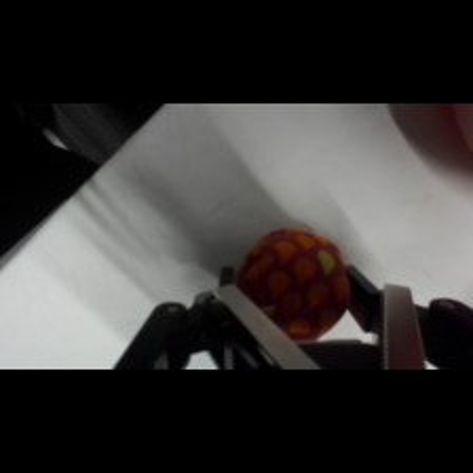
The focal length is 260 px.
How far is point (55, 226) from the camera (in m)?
0.16
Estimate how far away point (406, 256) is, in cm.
17.3
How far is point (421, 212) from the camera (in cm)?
16.5
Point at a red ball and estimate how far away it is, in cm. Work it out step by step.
Position in the image: (298, 279)
Edge pixels: (260, 241), (340, 317)
Span in pixels = √((340 - 260)² + (317 - 241)²) = 110 px
Real span ≈ 5.5 cm
Distance = focal length · real span / span in pixels = 260 · 5.5 / 110 = 13.0 cm
